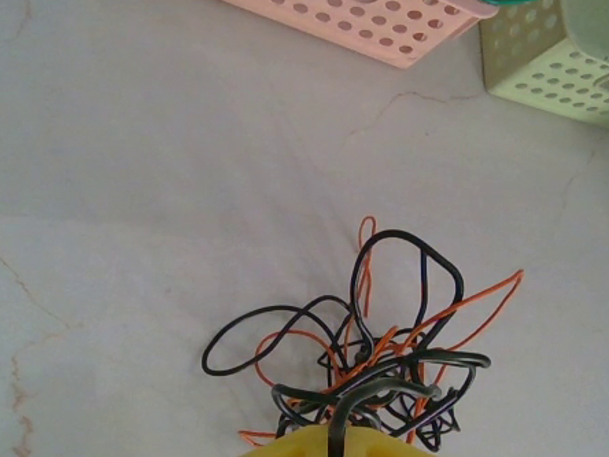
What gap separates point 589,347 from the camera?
0.375m

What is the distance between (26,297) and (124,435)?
0.250 feet

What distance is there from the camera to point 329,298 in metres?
0.300

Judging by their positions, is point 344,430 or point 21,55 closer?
point 344,430

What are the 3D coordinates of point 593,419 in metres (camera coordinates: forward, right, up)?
(0.360, 0.202, -0.133)

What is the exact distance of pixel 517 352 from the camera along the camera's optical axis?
34.8cm

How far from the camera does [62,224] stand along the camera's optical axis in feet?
0.848

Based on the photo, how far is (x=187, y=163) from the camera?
29.1 centimetres

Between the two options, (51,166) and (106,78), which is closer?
(51,166)

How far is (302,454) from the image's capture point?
0.262 feet

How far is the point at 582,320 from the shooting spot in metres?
0.379

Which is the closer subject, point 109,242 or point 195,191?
point 109,242

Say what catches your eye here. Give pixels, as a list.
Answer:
- dark cable (358, 408)

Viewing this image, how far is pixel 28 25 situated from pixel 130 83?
0.054m

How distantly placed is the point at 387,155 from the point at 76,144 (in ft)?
0.596

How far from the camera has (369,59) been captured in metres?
0.361

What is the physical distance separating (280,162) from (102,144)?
0.312 ft

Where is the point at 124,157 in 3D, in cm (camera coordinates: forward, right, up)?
(27.8, -9.1, 3.6)
